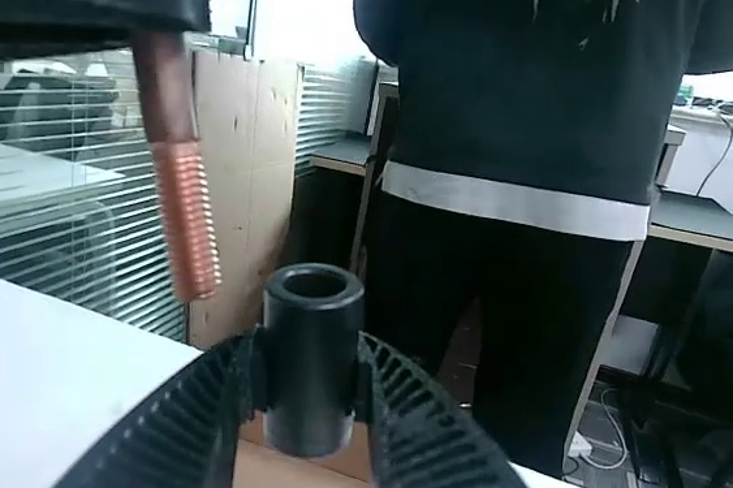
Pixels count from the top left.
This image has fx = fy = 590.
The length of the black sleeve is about 5 cm.
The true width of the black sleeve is 2 cm.
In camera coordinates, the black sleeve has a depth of 13 cm.
